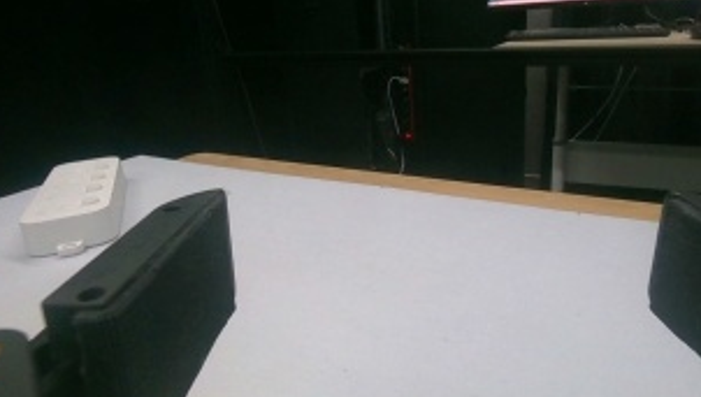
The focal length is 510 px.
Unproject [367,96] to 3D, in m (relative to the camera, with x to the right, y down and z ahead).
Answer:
(0.066, -0.371, 1.820)

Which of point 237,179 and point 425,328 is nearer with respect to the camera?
point 425,328

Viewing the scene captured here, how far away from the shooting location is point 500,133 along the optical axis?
2011 millimetres

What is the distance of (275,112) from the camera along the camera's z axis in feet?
5.756

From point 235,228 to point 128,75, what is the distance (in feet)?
4.219

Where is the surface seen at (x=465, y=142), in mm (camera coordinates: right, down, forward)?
(499, -241, 2148)

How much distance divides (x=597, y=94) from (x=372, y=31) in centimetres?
96.8

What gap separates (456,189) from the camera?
56.6 cm

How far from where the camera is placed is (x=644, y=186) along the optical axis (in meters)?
1.609

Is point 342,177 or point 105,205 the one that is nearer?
point 105,205

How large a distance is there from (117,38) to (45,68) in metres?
0.224

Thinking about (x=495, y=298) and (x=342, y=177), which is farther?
(x=342, y=177)

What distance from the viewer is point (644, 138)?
1.927 m

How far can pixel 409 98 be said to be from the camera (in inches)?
87.52

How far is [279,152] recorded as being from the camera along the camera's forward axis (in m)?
1.810

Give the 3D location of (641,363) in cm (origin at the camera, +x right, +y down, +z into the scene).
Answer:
(14.9, 8.5, 25.1)

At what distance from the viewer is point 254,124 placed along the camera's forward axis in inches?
69.42

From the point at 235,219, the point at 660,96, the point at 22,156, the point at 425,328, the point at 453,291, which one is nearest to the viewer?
the point at 425,328

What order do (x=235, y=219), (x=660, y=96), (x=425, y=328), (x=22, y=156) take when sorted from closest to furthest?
(x=425, y=328) → (x=235, y=219) → (x=22, y=156) → (x=660, y=96)

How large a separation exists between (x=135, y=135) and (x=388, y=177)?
1223mm

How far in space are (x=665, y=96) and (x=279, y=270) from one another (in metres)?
1.978

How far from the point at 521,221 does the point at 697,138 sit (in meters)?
1.827

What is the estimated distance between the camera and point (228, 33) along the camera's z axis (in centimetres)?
163.8
